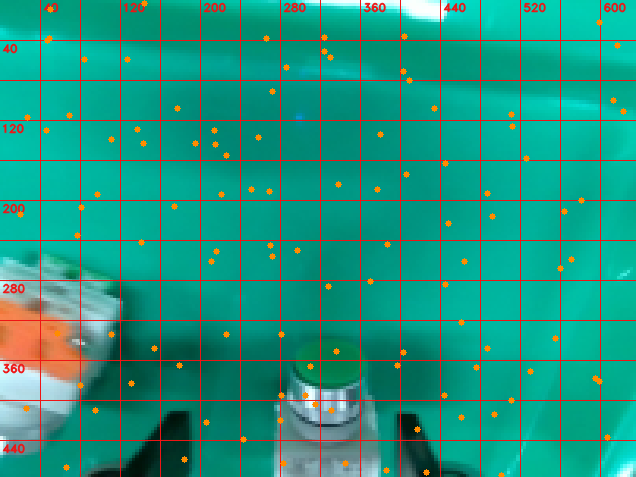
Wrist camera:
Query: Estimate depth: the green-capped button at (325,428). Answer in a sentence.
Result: From where the picture was taken, the green-capped button at (325,428) is about 0.146 m away.
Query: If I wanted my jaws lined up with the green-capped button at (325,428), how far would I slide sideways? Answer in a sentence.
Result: The TCP must translate sideways to align with the green-capped button at (325,428), by 0.012 m right.
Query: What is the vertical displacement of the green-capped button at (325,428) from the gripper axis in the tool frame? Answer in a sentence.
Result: To line the gripper up with the green-capped button at (325,428) in its own frame, it must move 0.010 m up.
